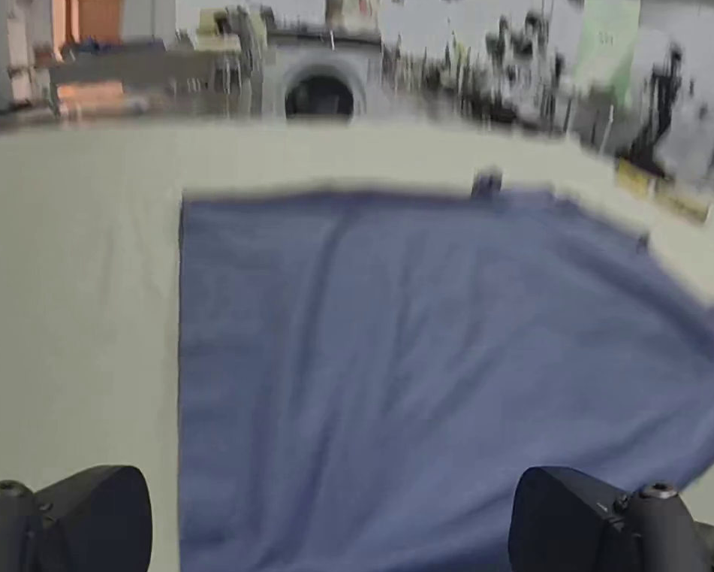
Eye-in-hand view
The distance from the camera to the point at column 387, row 357 is 0.3 meters.
Between the point at column 363, row 113 and the point at column 156, row 55, the greater distance from the camera belongs to the point at column 363, row 113.
The point at column 651, row 112 lies at roughly 3.6 meters from the camera.
Along the camera's viewing axis, the point at column 245, row 346 is 0.3 meters out.
